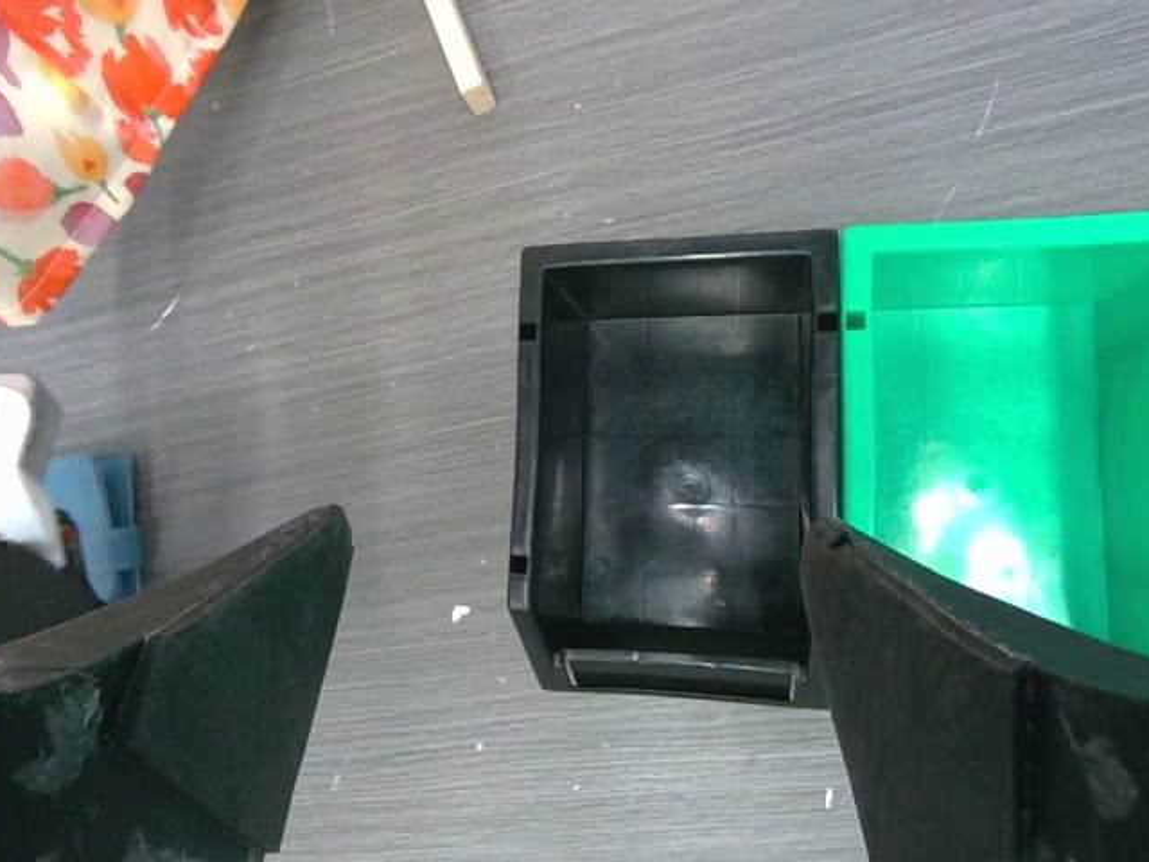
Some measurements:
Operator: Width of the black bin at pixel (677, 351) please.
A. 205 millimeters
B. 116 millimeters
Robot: B
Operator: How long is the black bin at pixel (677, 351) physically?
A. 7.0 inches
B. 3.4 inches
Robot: A
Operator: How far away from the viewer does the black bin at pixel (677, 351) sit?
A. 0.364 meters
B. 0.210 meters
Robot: A
